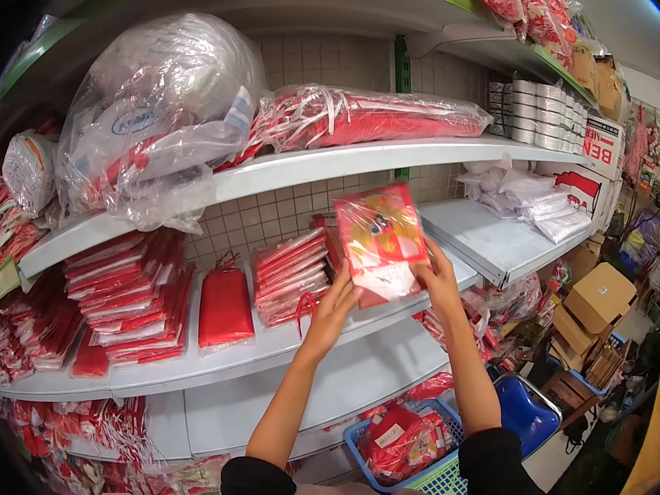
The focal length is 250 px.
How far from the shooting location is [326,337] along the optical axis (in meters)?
0.33

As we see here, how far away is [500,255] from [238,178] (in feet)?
1.95

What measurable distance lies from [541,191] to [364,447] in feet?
3.96

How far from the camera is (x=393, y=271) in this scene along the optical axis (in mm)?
415

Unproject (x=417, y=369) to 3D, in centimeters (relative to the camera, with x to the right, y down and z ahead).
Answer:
(27.0, 38.4, 69.7)

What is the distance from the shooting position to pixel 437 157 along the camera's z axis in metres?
0.34

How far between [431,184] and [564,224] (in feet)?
1.75

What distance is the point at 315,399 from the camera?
0.65m

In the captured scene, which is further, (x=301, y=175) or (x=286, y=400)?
(x=286, y=400)

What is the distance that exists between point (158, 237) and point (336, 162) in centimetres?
38.6

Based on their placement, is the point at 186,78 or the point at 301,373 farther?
the point at 301,373

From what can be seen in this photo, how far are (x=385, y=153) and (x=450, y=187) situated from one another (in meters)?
0.69

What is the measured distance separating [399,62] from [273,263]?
2.072 feet

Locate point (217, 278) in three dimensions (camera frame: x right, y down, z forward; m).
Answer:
(-0.263, 0.070, 0.550)

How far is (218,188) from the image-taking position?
247 millimetres

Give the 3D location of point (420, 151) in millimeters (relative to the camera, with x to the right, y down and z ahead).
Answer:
(126, -136, 324)

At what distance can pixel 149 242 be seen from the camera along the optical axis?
37.1cm

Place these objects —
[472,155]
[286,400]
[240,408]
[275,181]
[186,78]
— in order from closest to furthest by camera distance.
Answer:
[186,78], [275,181], [286,400], [472,155], [240,408]

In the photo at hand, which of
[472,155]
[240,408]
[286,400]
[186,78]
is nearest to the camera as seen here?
[186,78]

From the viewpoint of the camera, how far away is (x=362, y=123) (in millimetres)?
319

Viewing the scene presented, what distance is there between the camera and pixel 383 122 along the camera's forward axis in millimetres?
333

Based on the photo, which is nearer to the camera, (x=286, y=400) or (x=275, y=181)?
(x=275, y=181)

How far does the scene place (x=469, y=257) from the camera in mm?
573
